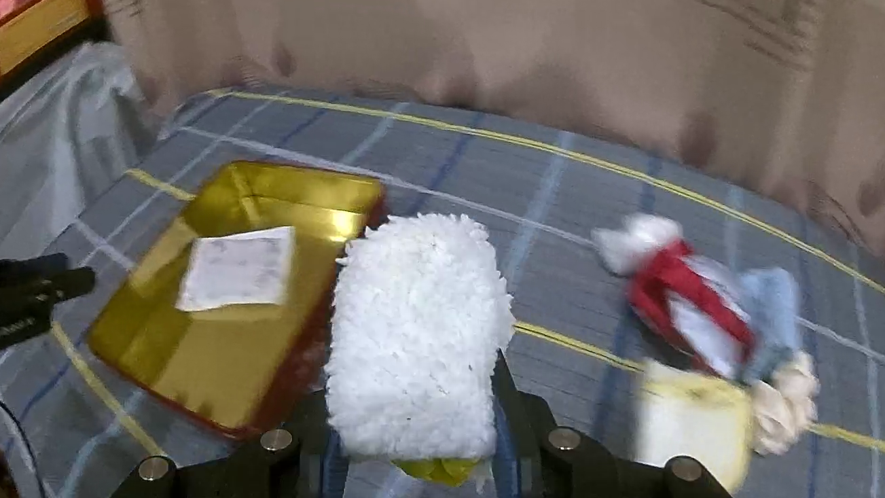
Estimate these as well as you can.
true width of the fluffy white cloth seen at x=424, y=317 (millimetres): 45
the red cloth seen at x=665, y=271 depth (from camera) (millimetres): 254
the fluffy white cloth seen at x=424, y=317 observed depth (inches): 3.9
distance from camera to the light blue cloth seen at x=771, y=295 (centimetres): 25.3
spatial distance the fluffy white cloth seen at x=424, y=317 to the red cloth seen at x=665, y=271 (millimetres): 229
